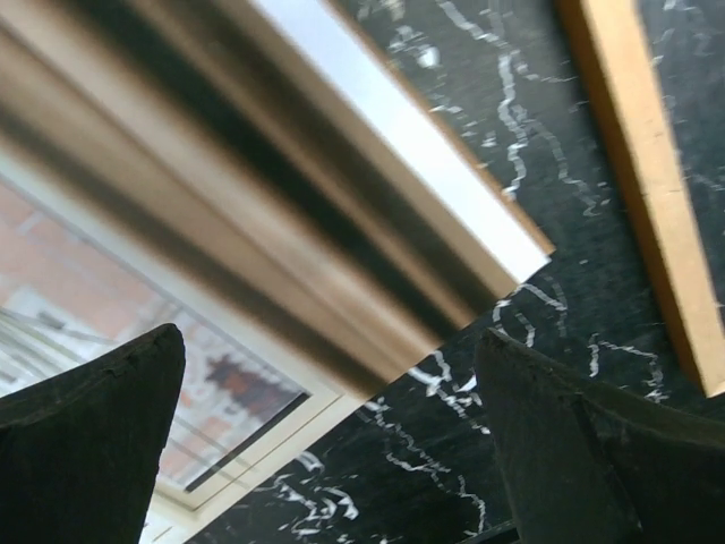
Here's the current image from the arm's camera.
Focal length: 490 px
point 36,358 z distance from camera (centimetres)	22
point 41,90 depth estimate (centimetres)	17
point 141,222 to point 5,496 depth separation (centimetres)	13
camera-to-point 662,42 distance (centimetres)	19
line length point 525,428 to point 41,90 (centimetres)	19
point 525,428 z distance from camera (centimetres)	11
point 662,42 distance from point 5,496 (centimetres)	24
